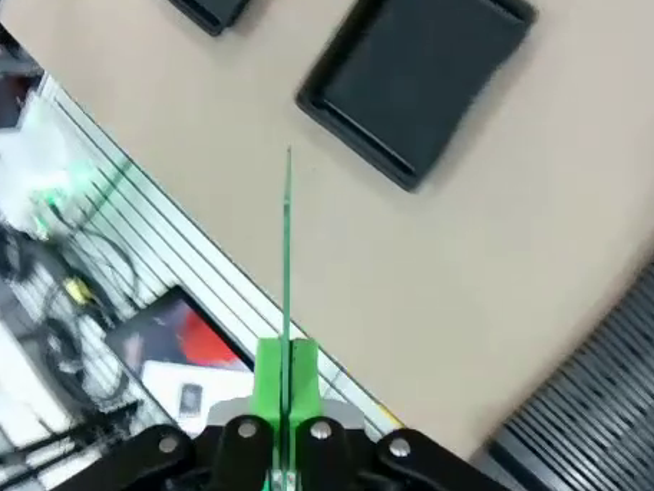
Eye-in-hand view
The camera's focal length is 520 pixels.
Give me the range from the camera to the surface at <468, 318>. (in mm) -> 450 mm
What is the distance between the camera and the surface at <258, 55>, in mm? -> 497 mm
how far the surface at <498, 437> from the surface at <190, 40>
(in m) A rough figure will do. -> 0.52 m
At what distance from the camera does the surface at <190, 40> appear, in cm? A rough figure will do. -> 53 cm
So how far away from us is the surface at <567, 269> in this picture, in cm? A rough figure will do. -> 41 cm
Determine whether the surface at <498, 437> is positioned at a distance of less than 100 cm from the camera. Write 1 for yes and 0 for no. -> 1
